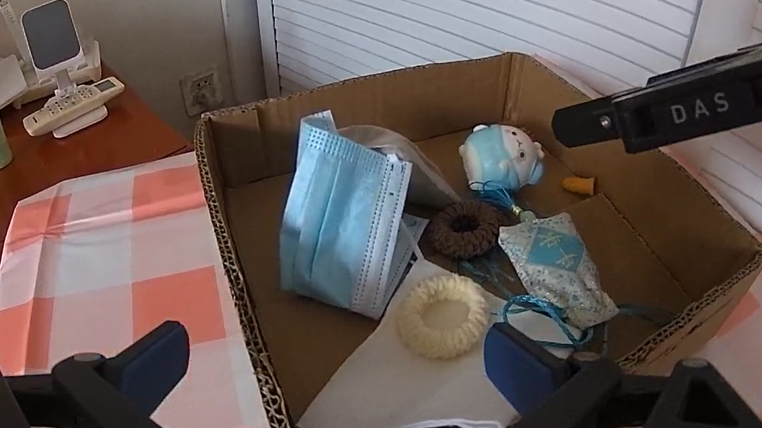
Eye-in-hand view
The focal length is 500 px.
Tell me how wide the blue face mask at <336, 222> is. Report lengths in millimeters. ~60 mm
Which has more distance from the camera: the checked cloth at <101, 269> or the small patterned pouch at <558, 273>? the checked cloth
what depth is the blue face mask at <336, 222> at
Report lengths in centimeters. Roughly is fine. ~25 cm
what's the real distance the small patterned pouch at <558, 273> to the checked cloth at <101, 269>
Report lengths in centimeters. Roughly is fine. ~28 cm
